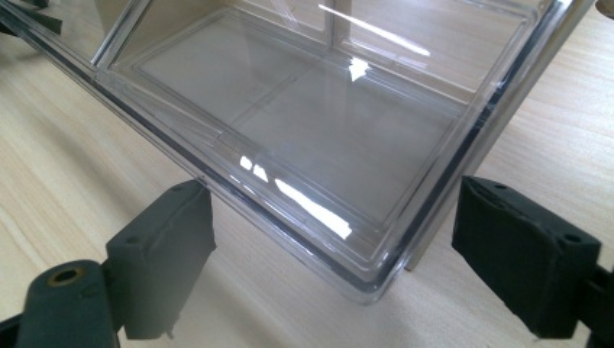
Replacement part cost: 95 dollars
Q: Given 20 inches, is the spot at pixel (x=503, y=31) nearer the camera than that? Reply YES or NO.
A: YES
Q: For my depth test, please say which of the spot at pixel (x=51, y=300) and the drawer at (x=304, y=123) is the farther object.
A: The drawer at (x=304, y=123)
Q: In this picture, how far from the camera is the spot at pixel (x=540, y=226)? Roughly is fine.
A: About 3 inches
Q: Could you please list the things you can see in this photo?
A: Clear plastic container, two dark gripper fingers, light wood-grain surface
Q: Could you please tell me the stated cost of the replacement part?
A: 95 dollars
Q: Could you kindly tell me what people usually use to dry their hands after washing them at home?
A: A towel
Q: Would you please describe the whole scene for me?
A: A clear, empty plastic container rests on a light wood-grain surface, with bright reflections shining on it. Two dark gripper fingers reach in from the left and right sides of the view, on either side of the container's near corner.
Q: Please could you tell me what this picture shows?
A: It shows a close-up view of a transparent plastic container on a light wood-grain surface, between the dark fingers of a gripper.
